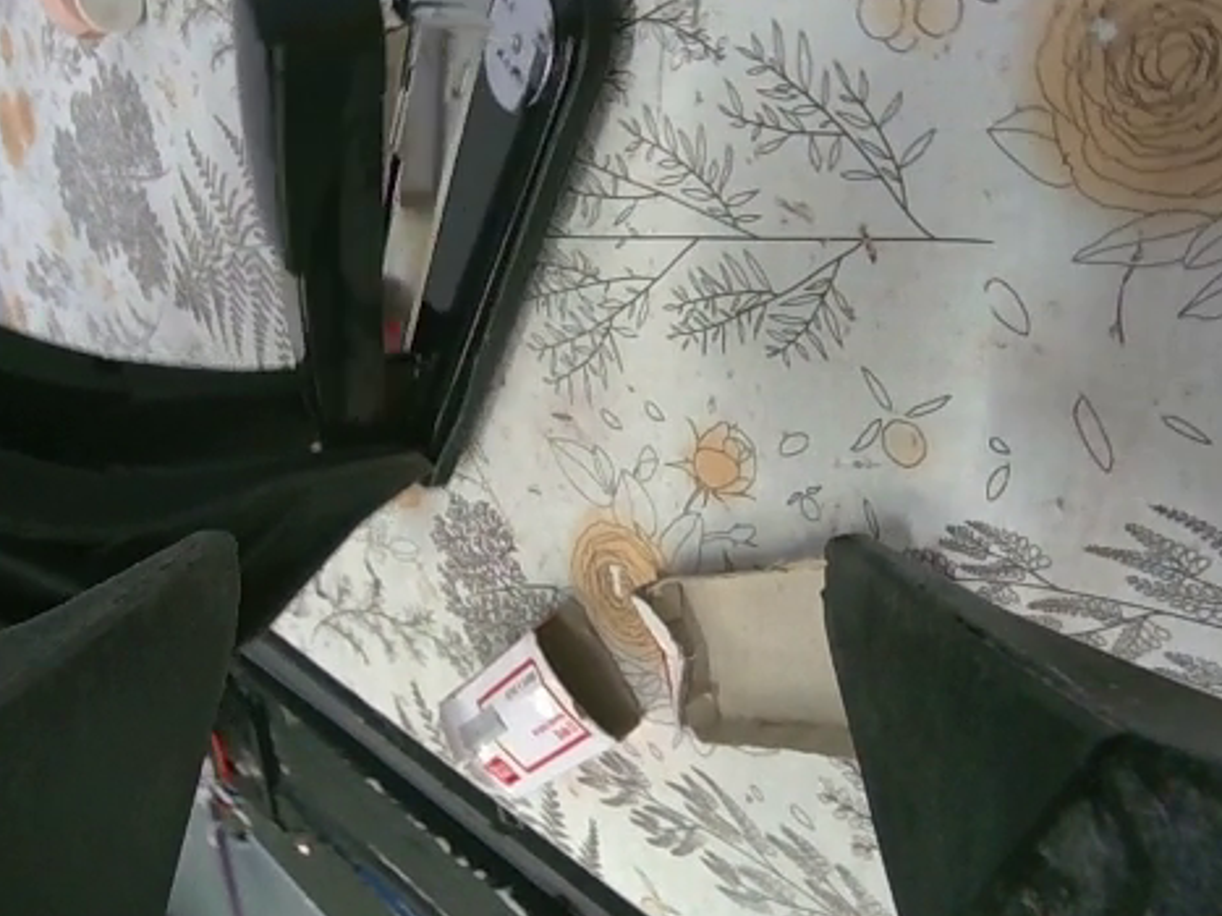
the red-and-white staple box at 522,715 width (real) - 0.038 metres
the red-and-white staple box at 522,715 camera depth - 0.291 metres
